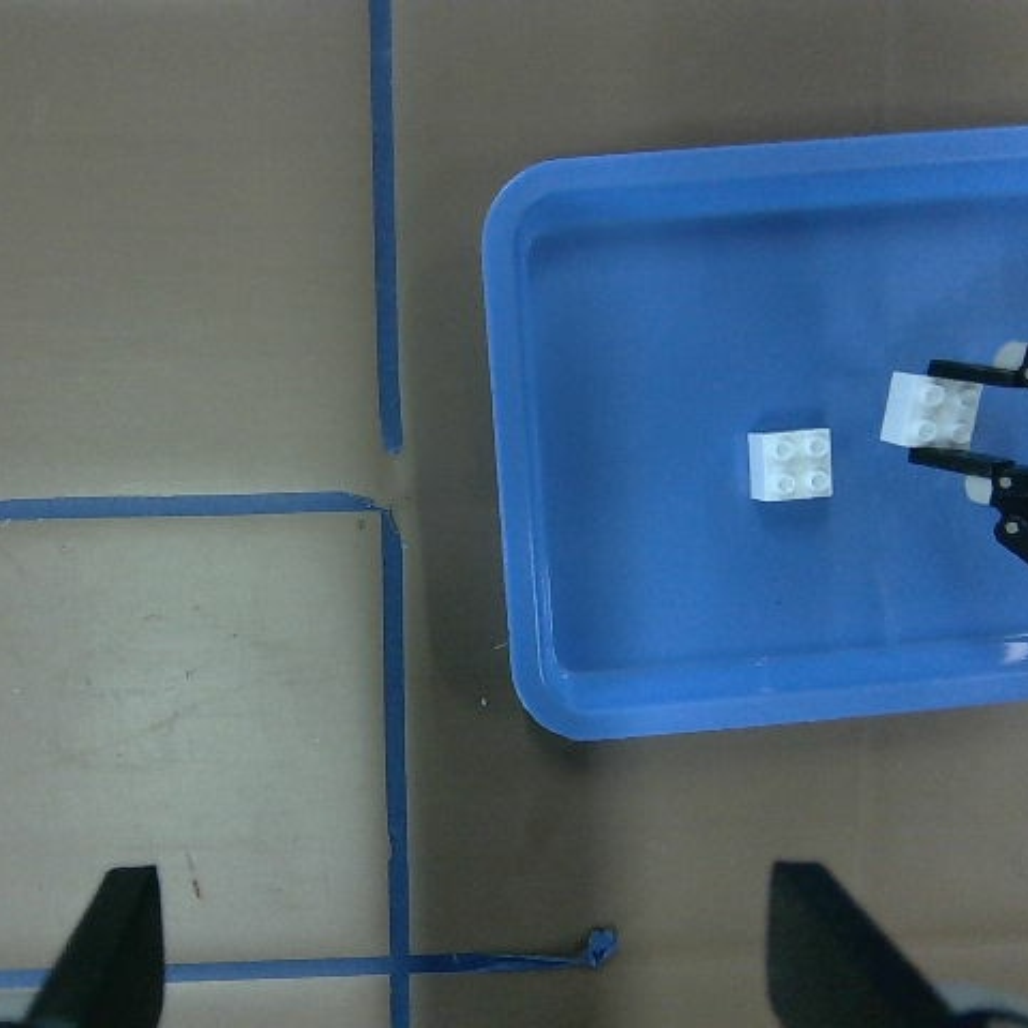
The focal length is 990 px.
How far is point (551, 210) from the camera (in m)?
0.455
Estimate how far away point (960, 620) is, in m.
0.496
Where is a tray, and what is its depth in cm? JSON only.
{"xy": [667, 320], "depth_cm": 47.8}
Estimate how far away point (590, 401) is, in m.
0.481
